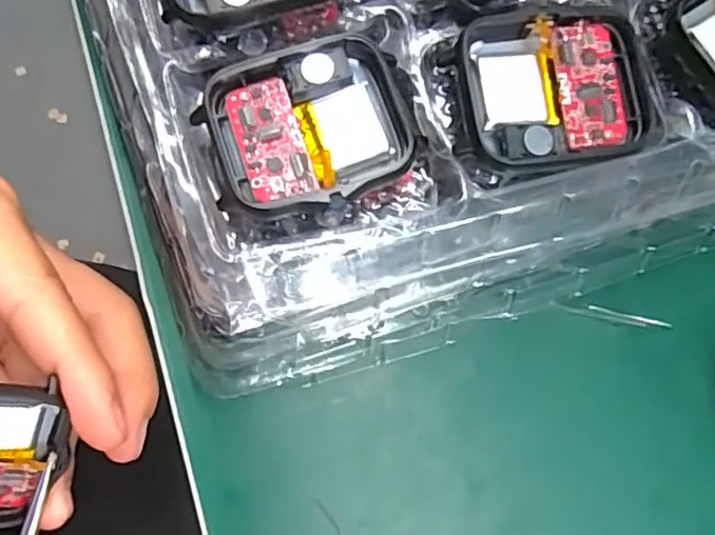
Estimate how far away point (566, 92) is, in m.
0.143
